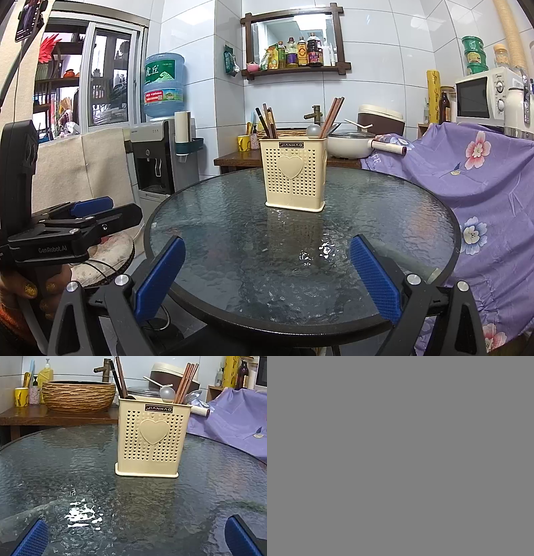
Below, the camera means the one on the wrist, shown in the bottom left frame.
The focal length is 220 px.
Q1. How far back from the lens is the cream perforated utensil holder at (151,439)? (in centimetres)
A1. 43.1 centimetres

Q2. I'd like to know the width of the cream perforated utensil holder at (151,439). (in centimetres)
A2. 13.1 centimetres

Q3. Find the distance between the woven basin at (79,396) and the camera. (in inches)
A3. 37.0 inches

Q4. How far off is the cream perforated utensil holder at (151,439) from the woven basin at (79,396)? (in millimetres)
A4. 626 millimetres

